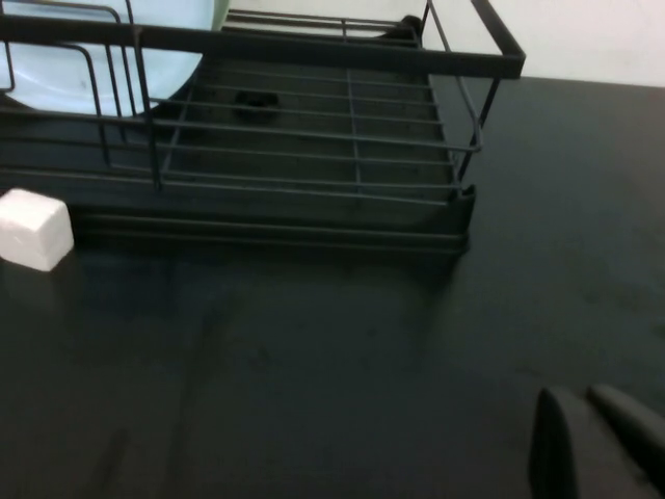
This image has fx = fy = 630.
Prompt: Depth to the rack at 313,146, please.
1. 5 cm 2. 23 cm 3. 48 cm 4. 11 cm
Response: 3. 48 cm

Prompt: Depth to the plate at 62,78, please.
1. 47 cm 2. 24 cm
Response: 1. 47 cm

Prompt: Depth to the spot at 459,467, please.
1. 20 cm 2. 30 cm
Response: 2. 30 cm

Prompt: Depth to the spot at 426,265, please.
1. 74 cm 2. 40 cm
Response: 2. 40 cm

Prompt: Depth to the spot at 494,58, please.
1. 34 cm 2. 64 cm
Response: 1. 34 cm

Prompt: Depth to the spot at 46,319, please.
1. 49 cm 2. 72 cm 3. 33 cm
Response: 3. 33 cm

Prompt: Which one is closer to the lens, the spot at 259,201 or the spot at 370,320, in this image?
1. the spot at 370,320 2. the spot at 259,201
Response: 1. the spot at 370,320

